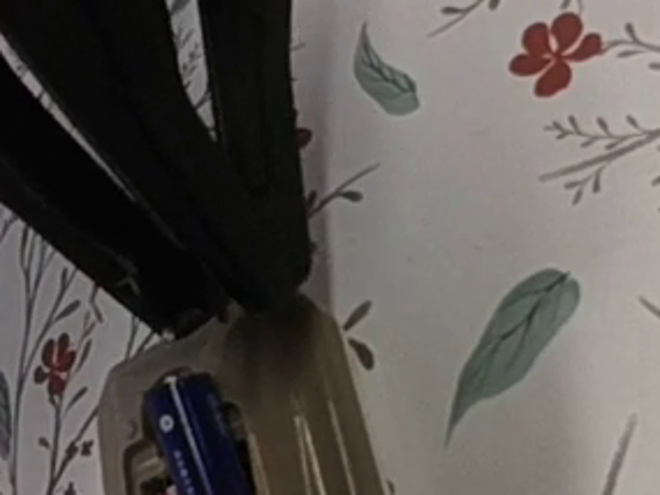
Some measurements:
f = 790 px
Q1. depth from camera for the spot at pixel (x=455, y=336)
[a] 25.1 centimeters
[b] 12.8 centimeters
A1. b

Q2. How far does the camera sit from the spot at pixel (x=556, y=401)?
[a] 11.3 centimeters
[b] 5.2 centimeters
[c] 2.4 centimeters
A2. a

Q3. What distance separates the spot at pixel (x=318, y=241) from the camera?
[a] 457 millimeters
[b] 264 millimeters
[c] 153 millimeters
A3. c

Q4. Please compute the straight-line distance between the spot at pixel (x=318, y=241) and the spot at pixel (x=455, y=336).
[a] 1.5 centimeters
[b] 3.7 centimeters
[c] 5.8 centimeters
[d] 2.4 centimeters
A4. b

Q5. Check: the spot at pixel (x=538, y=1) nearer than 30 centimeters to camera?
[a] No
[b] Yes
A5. b

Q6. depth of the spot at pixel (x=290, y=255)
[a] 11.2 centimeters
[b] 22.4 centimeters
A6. a

